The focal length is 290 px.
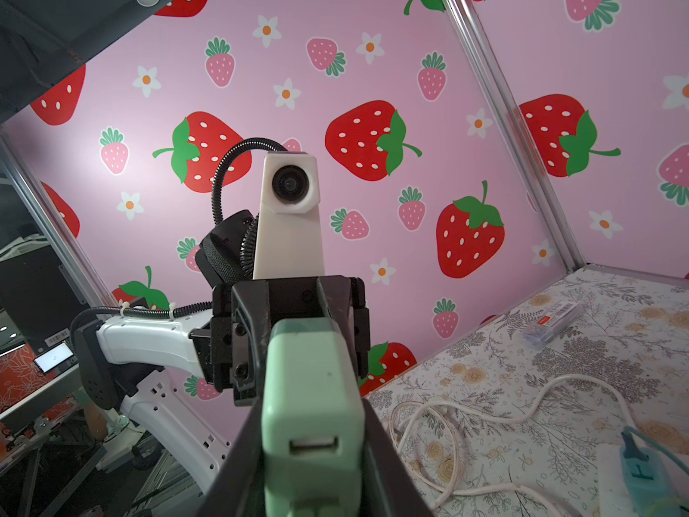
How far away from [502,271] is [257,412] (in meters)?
0.796

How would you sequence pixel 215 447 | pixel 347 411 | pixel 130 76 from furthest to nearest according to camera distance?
pixel 130 76 → pixel 215 447 → pixel 347 411

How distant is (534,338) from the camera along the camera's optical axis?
1.875 feet

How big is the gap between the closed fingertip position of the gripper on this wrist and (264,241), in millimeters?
110

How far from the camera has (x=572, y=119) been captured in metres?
0.599

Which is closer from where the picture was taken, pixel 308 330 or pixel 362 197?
pixel 308 330

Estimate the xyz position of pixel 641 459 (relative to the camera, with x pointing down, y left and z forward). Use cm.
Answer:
(15.9, -24.9, 27.8)

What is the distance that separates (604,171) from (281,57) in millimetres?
684

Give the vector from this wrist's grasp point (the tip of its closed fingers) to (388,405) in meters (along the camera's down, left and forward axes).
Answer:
(0.239, -0.099, 0.532)

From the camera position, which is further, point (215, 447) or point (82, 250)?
point (82, 250)

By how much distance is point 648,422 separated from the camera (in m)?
0.393

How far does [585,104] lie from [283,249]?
0.654 metres

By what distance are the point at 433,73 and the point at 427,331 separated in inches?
22.63

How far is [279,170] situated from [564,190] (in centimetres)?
74.1

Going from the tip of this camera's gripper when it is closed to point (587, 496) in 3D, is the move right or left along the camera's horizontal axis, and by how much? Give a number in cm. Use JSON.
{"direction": "right", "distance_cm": 27.6}

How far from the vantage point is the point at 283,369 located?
0.082 meters

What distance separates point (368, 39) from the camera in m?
0.652

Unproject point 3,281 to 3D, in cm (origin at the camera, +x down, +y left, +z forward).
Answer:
(5.1, 79.8, 59.4)

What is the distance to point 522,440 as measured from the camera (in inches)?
17.32

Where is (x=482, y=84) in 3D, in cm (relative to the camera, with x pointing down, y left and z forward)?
(-37.2, -31.1, 69.3)

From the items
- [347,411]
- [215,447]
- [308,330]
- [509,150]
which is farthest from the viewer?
[509,150]

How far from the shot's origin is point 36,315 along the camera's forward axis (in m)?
0.645

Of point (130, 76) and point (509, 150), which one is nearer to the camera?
point (130, 76)

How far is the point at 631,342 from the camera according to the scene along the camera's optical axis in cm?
49.6

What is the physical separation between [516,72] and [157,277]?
912 mm

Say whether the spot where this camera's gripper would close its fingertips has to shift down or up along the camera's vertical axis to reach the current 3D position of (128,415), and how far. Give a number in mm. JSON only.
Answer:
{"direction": "down", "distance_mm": 157}

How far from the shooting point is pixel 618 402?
0.428 metres
